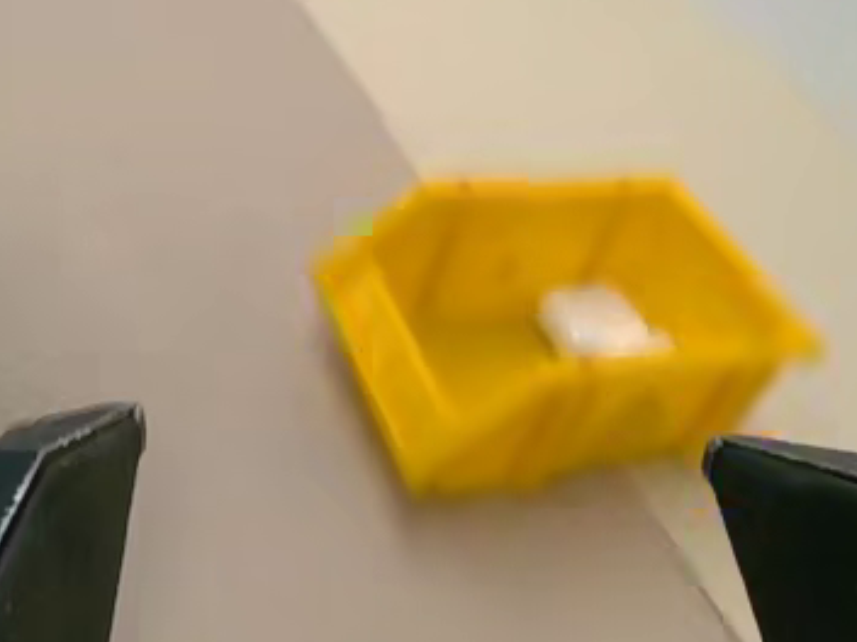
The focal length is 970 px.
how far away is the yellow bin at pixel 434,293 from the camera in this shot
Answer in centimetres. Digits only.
43

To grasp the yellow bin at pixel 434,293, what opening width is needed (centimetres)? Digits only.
12

